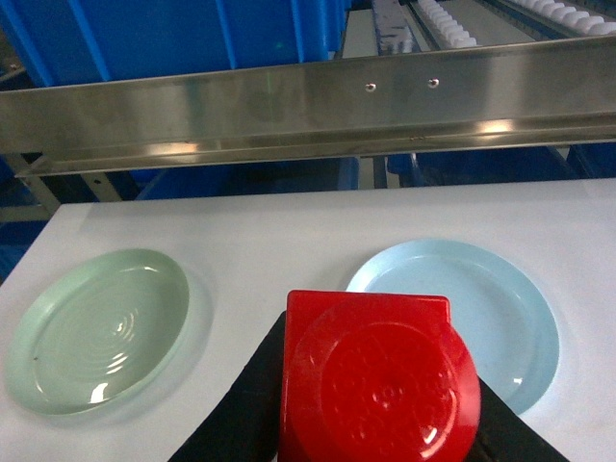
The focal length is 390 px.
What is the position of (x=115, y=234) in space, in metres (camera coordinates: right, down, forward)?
(-0.261, -0.006, 0.501)

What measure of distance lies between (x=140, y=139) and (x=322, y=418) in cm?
43.6

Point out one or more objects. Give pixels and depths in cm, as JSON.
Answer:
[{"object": "white table", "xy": [280, 232], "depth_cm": 46.6}, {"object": "red block", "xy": [380, 376], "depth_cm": 5.9}]

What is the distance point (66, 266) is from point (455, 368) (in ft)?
1.712

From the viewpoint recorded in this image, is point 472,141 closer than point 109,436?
No

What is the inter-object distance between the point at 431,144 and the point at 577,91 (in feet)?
0.448

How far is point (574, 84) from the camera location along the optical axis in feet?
1.154

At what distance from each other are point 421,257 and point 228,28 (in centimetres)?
29.0

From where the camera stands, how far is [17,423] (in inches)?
13.41

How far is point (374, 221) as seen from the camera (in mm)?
460

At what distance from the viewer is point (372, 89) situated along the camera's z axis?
14.43 inches

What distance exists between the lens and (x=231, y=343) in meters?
0.370

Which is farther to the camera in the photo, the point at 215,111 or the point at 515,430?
the point at 215,111

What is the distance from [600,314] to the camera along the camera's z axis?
1.142 feet

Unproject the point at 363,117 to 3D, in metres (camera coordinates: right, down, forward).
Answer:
(0.048, -0.123, 0.388)

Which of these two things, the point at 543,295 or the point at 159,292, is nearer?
the point at 543,295

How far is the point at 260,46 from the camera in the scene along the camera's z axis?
1.162 ft

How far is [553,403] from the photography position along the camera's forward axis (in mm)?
302
